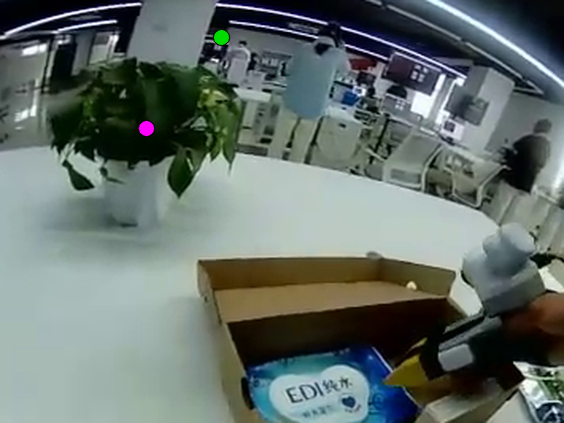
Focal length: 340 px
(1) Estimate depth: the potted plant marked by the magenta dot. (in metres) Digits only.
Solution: 0.48
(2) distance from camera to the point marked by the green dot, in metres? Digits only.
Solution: 5.81
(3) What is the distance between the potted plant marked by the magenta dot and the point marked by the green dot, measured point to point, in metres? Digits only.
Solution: 6.34
